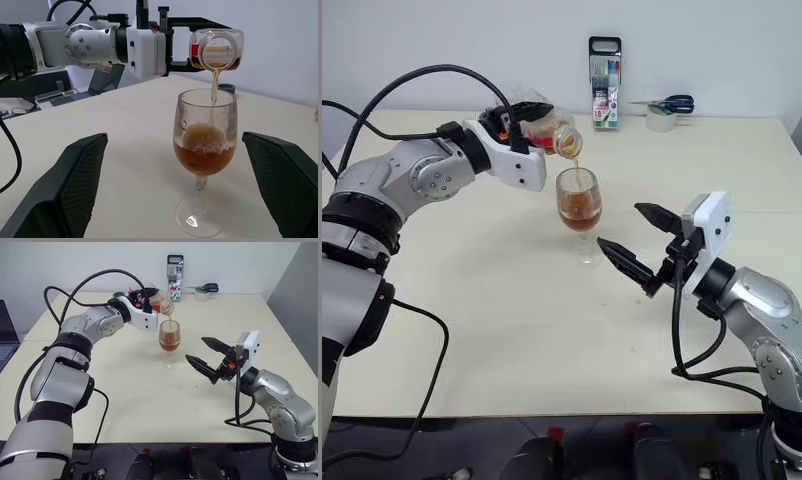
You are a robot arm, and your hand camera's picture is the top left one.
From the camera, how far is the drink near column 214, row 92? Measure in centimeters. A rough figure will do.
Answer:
approx. 23 centimeters
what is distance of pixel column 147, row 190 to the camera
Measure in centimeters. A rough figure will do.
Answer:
approx. 33 centimeters
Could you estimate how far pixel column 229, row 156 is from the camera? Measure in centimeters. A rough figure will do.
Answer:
approx. 22 centimeters
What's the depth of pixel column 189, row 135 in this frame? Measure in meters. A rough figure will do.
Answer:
approx. 0.21 meters
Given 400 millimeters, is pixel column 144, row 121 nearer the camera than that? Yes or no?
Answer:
no
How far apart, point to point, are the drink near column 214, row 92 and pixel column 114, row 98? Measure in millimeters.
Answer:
approx. 584 millimeters
